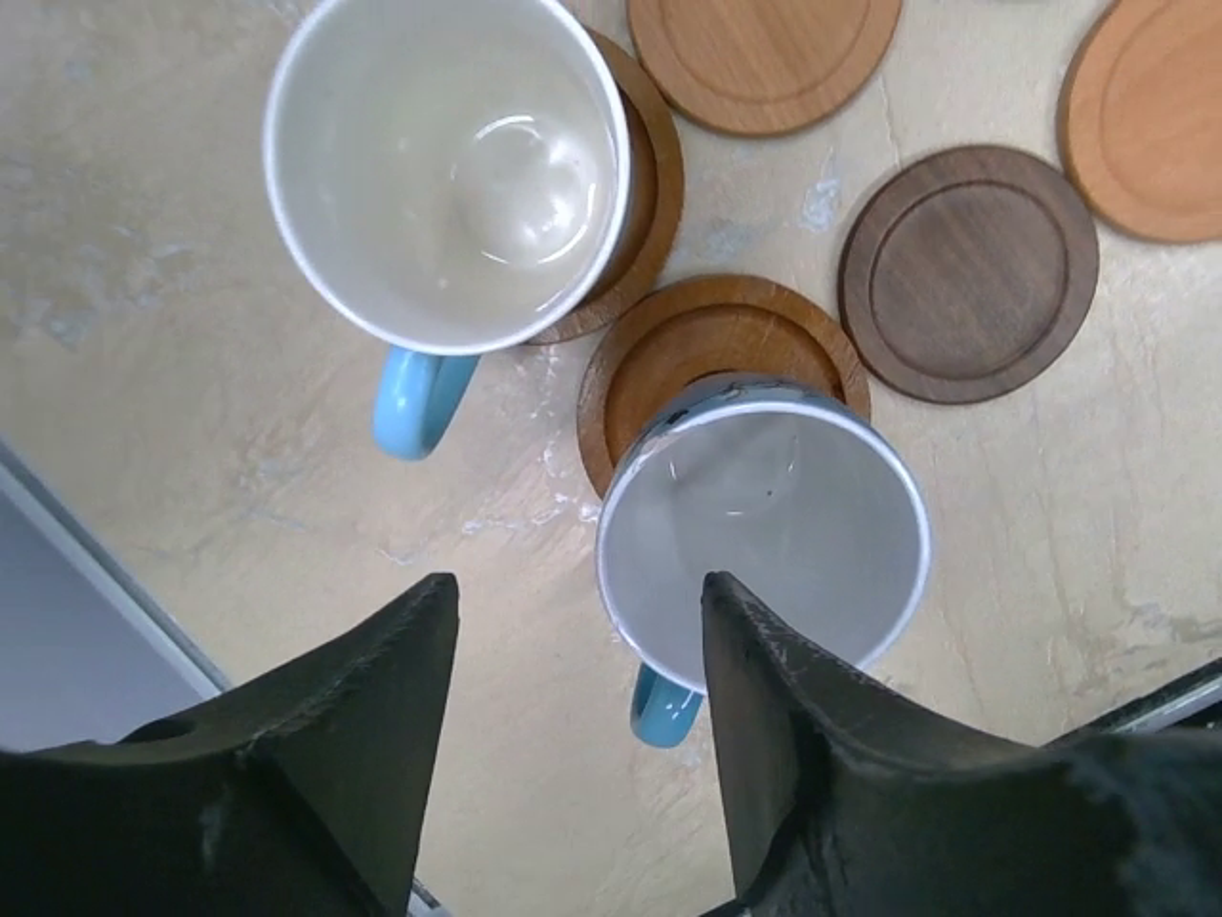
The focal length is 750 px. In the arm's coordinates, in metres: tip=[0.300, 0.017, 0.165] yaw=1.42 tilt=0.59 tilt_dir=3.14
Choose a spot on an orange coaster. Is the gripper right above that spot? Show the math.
Orange coaster: at (655, 205)
Where the gripper would land: (601, 526)
Gap right in the picture ≈ 0.007 m
Gap up in the picture ≈ 0.084 m
Picture right, in the arm's axes = (cos(yaw), sin(yaw)) = (cos(1.42), sin(1.42)) = (0.150, 0.989)
Picture up, in the arm's axes = (-sin(yaw), cos(yaw)) = (-0.989, 0.150)
Move = gap right * picture right + gap up * picture up = 0.007 * (0.150, 0.989) + 0.084 * (-0.989, 0.150) = (-0.082, 0.020) m
New position = tip + move = (0.300, 0.017) + (-0.082, 0.020) = (0.218, 0.037) m
Distance to move = sqrt((-0.082)^2 + 0.020^2) = 0.084 m
Lined up (within 0.02 m)? 0.084 >= 0.02, so no
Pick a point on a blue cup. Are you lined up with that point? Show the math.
Blue cup: at (757, 478)
Where the gripper would land: (601, 526)
Gap right in the picture ≈ 0.048 m
Gap up in the picture ≈ -0.014 m (measured parallel to the ground, though from here the point appears above the landing spot)
Picture right, in the arm's axes = (cos(yaw), sin(yaw)) = (cos(1.42), sin(1.42)) = (0.150, 0.989)
Picture up, in the arm's axes = (-sin(yaw), cos(yaw)) = (-0.989, 0.150)
Move = gap right * picture right + gap up * picture up = 0.048 * (0.150, 0.989) + (-0.014) * (-0.989, 0.150) = (0.021, 0.045) m
New position = tip + move = (0.300, 0.017) + (0.021, 0.045) = (0.321, 0.062) m
Distance to move = sqrt(0.021^2 + 0.045^2) = 0.050 m
Lined up (within 0.02 m)? 0.050 >= 0.02, so no
